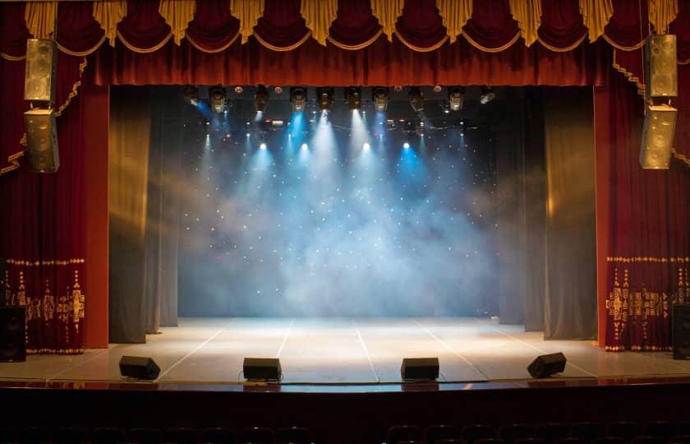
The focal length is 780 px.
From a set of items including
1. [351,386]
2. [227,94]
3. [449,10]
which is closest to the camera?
[351,386]

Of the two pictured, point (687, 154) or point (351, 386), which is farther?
point (687, 154)

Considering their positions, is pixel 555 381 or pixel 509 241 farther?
pixel 509 241

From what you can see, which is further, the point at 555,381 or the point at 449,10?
the point at 449,10

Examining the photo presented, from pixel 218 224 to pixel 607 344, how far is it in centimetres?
763

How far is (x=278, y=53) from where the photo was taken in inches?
378

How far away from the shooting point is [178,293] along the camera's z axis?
1474cm

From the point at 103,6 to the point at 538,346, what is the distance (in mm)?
6954

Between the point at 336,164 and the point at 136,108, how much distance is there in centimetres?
472

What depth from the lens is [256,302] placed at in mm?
14789

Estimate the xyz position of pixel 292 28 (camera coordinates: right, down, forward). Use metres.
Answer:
(-0.63, -2.30, 9.28)

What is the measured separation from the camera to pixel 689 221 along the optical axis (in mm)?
9750

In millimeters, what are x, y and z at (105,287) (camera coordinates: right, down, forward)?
(-3074, 838, 10031)

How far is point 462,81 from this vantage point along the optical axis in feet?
31.7

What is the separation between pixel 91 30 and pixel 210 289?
649cm

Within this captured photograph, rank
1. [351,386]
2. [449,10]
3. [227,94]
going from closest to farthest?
[351,386], [449,10], [227,94]

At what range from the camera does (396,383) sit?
7.19 m

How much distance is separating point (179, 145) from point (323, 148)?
2.70 m

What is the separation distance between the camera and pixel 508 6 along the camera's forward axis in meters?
9.30

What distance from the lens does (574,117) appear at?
11.2 meters

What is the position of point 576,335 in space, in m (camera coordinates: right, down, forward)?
(3.29, 1.61, 11.12)

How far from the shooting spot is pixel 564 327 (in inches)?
439

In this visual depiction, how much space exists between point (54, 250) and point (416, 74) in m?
4.94
